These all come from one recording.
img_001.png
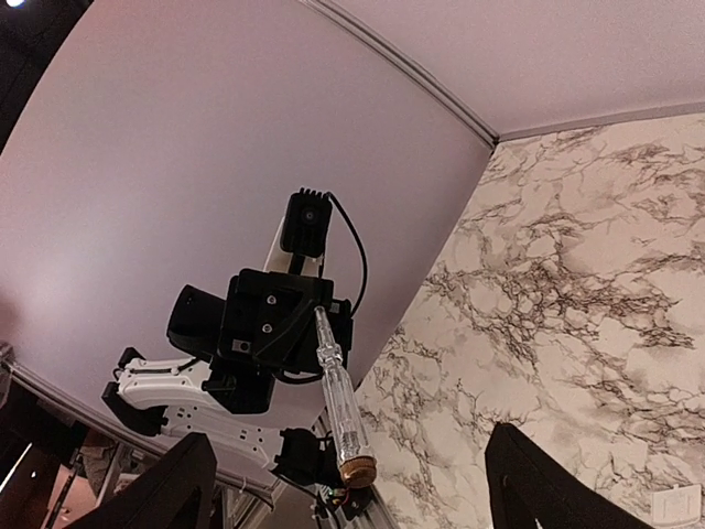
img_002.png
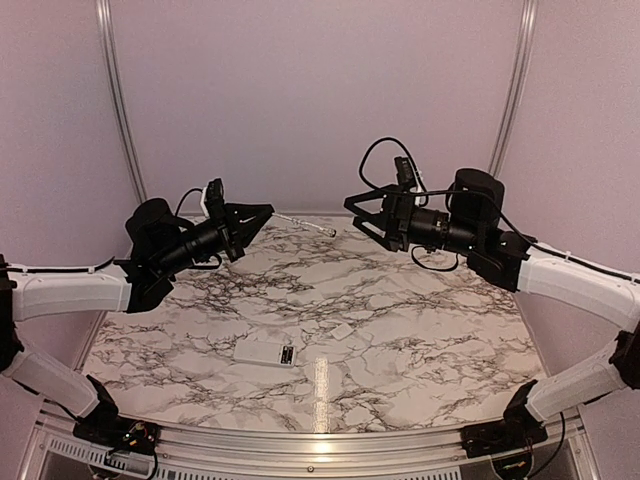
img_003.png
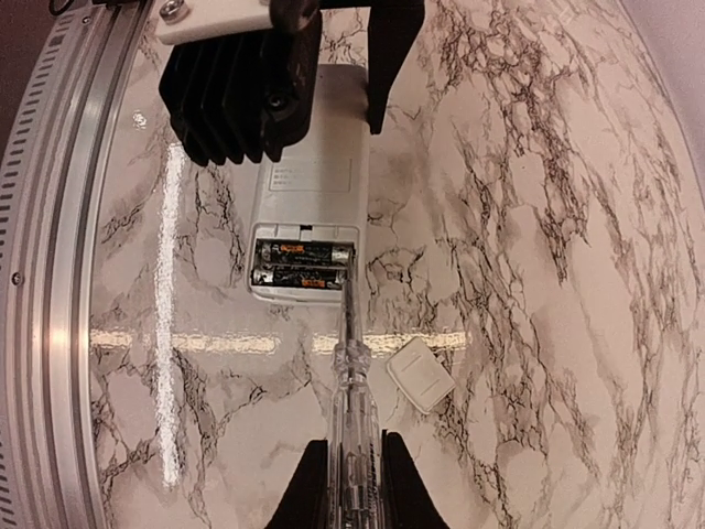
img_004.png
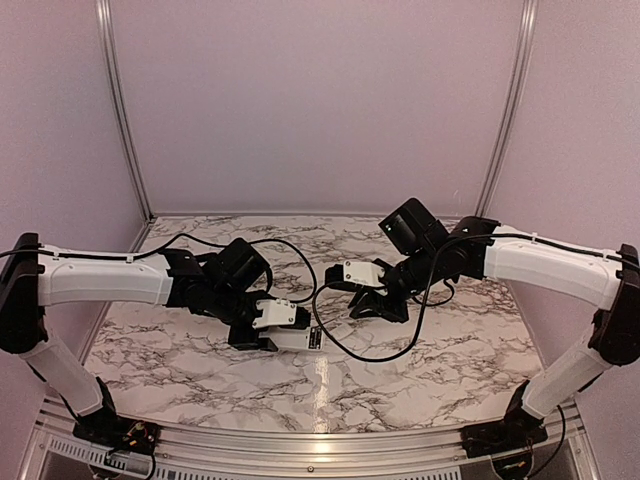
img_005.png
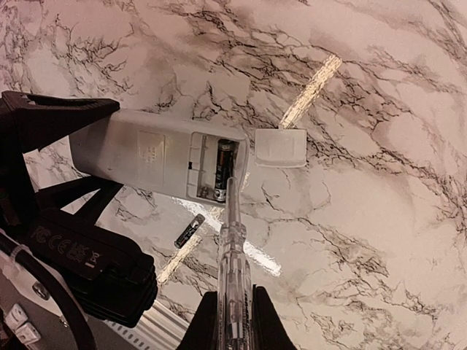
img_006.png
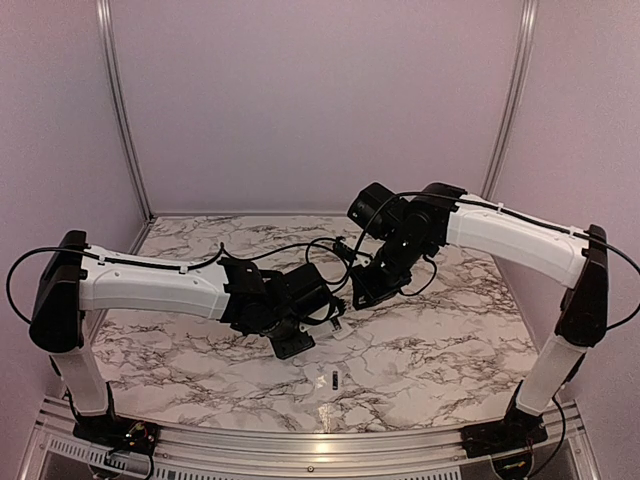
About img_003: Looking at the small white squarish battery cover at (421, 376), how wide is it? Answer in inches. 1.4
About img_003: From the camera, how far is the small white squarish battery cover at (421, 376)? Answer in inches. 10.3
